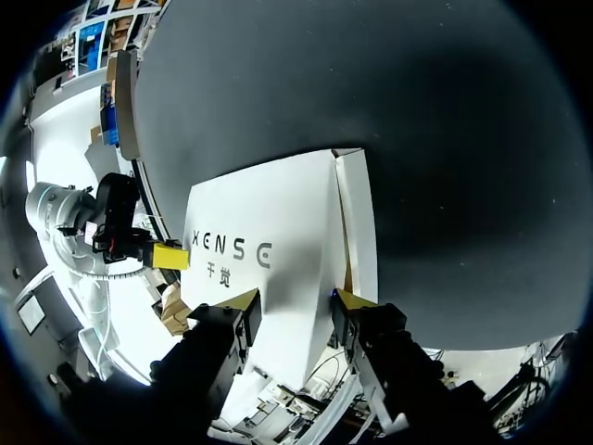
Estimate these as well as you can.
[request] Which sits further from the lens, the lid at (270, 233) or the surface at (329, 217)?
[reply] My answer is the lid at (270, 233).
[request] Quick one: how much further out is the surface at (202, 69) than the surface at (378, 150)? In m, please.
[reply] Looks like 0.059 meters.
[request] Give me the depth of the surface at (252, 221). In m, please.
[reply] It's about 0.140 meters away.
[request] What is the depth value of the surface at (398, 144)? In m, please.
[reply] 0.105 meters from the camera.
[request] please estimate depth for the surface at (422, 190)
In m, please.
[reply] Around 0.107 meters.
